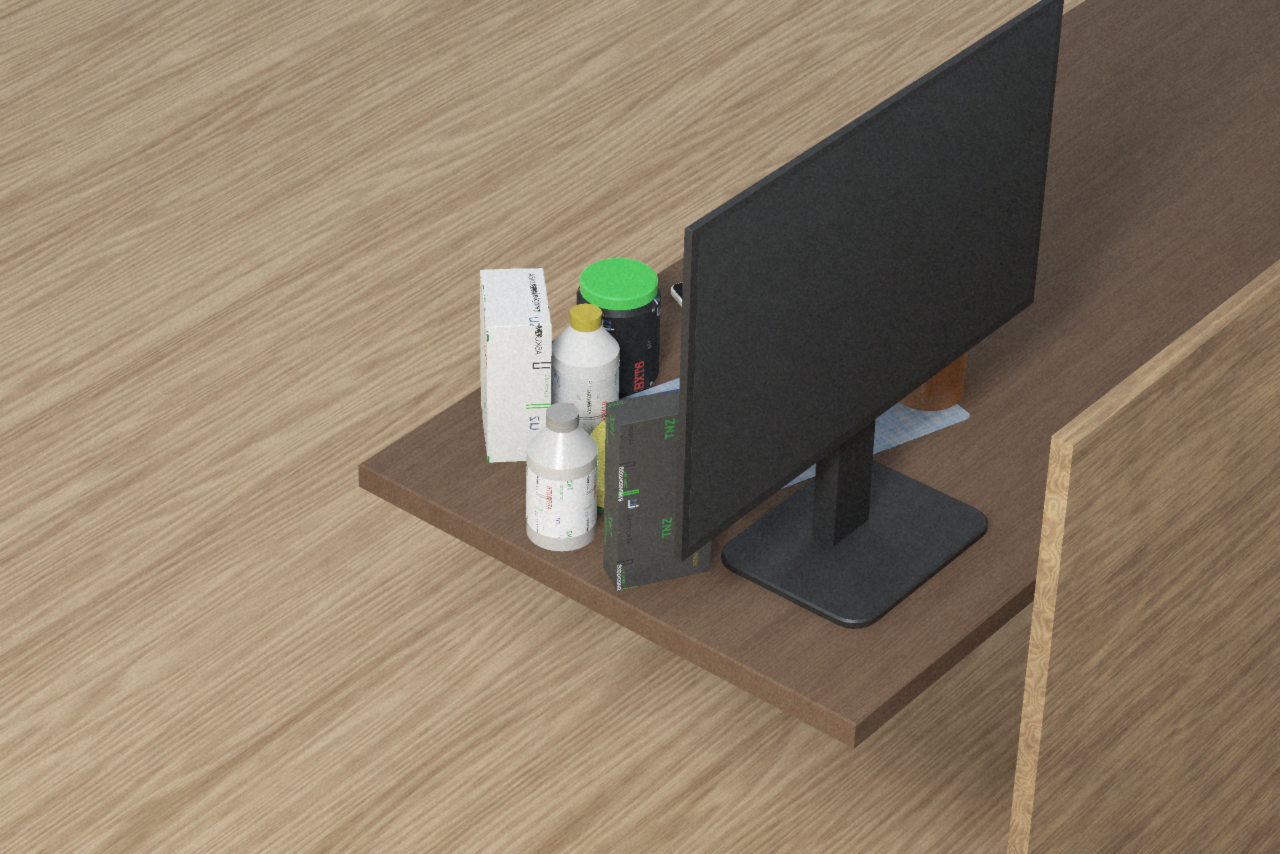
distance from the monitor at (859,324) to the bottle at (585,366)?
1.1 feet
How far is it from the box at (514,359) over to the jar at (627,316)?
0.5 feet
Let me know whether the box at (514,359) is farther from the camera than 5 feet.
yes
